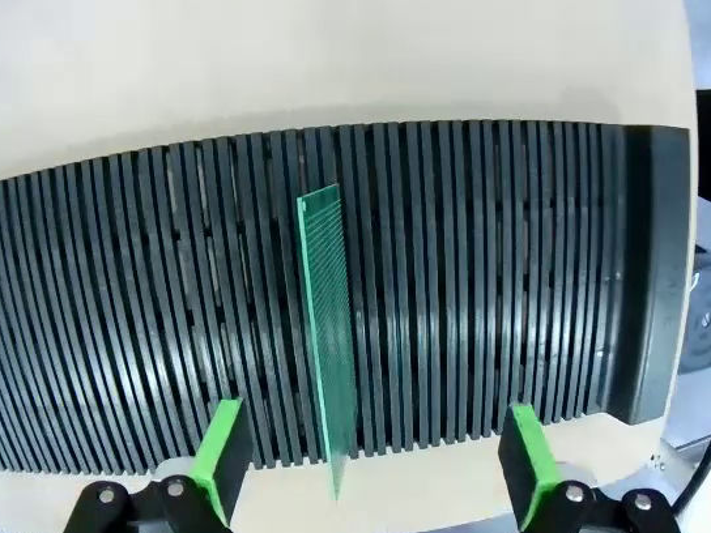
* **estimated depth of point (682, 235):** 217 mm
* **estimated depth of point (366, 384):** 239 mm
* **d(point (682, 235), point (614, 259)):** 44 mm
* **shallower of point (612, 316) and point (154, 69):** point (154, 69)
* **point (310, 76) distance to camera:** 224 mm
